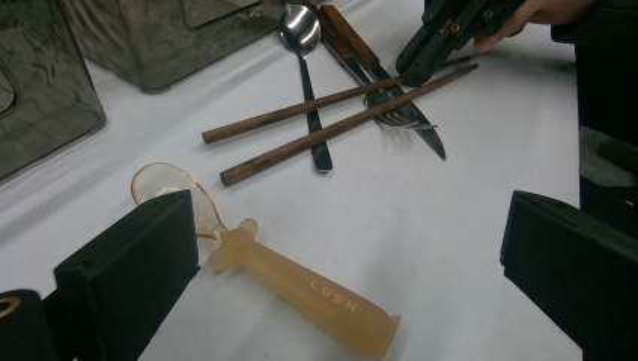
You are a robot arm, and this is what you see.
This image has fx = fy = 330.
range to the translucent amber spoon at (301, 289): 13 centimeters.
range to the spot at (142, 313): 7 centimeters.
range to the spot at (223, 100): 22 centimeters.
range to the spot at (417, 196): 19 centimeters.
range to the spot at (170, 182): 17 centimeters.
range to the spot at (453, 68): 30 centimeters.
